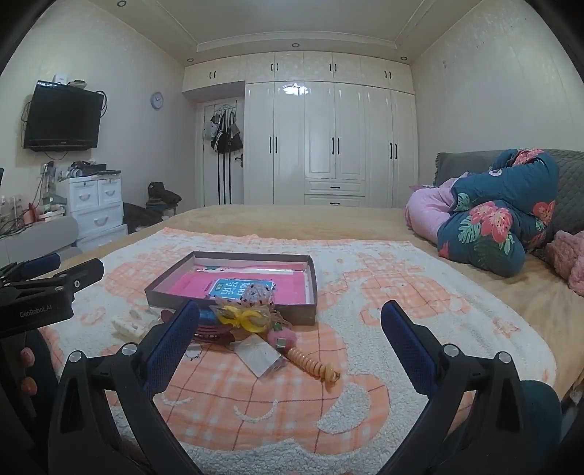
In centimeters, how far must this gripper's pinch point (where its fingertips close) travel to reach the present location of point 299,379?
14.7

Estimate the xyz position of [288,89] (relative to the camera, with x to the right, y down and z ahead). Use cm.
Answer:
(-2.2, -196.1, 245.8)

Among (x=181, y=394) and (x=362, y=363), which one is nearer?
(x=181, y=394)

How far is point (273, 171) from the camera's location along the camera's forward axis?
2.765m

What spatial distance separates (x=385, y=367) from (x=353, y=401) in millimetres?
65

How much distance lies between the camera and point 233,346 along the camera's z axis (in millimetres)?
272

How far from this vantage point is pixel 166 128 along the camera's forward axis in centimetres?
234.5

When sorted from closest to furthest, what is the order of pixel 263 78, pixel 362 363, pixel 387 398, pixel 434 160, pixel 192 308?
pixel 192 308 < pixel 387 398 < pixel 362 363 < pixel 434 160 < pixel 263 78

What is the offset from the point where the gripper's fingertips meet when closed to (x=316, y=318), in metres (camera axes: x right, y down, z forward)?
(0.042, 0.090, 0.215)

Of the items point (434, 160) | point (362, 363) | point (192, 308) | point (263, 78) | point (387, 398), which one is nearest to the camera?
point (192, 308)

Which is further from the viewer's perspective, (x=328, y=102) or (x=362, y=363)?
(x=328, y=102)

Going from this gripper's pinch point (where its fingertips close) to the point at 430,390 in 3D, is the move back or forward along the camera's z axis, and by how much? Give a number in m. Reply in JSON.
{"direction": "back", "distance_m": 0.076}

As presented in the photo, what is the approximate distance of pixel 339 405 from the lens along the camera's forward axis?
6.97 inches

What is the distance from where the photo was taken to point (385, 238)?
850 mm

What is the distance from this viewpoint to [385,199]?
2.736 m

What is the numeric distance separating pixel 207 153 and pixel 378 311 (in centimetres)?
358.1

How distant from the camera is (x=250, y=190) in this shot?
283.8 cm

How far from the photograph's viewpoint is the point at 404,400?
16.7 centimetres

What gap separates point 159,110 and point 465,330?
3187 mm

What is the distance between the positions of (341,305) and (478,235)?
1.580 feet

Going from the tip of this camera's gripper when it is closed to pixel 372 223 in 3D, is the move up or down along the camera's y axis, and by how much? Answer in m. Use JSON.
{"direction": "up", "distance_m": 0.127}

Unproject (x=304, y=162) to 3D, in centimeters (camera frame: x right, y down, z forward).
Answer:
(19.1, -97.7, 271.1)

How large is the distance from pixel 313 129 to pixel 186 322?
2905 millimetres

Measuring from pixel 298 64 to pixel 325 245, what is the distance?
2861 millimetres

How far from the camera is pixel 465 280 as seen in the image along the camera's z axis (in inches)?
16.82

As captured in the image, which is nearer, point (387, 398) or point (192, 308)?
point (192, 308)

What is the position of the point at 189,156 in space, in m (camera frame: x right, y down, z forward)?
(-1.563, -1.290, 3.071)
